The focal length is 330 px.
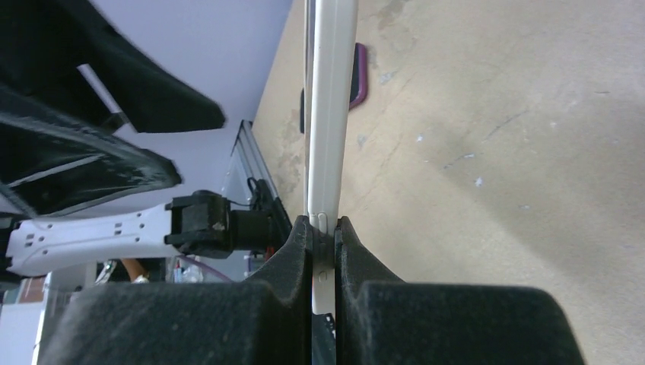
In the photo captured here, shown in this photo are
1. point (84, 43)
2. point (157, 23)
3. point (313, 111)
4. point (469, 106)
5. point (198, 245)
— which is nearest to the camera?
point (313, 111)

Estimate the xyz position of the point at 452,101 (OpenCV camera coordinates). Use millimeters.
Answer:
(100, -70, 266)

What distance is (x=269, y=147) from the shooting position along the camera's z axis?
0.589 m

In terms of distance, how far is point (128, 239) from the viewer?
0.424 m

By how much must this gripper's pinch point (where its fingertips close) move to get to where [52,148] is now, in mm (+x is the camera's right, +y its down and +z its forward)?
(-128, -34, 3)

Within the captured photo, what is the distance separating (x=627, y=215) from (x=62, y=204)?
29.2 cm

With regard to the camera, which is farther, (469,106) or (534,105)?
(469,106)

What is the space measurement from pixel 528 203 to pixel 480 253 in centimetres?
4.9

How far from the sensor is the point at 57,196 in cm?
16.9

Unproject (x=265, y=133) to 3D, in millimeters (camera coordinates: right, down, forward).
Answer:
(-118, -102, 615)

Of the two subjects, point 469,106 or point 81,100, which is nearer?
point 81,100

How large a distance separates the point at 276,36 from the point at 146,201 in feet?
1.490

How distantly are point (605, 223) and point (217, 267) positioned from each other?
743 mm

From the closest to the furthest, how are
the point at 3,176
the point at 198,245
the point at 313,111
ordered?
the point at 313,111, the point at 3,176, the point at 198,245

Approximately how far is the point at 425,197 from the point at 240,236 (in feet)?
0.974

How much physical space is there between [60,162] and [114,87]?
0.063 metres

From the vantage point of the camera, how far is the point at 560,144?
0.197 metres

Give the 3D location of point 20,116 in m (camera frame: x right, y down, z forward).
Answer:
(-0.130, -0.030, 0.138)

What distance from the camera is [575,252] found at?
186 mm

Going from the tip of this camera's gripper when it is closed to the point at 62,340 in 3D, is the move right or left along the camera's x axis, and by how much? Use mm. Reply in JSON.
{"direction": "left", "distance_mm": 24}

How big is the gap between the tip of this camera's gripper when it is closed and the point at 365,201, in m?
0.204

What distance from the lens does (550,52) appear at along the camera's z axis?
0.674 feet

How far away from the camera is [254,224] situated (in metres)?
0.495

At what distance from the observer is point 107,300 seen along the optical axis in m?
0.033

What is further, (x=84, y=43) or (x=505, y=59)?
(x=505, y=59)

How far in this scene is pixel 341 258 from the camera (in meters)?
0.095

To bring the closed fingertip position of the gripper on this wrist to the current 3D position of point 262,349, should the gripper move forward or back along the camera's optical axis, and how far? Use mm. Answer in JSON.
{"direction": "back", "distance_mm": 116}
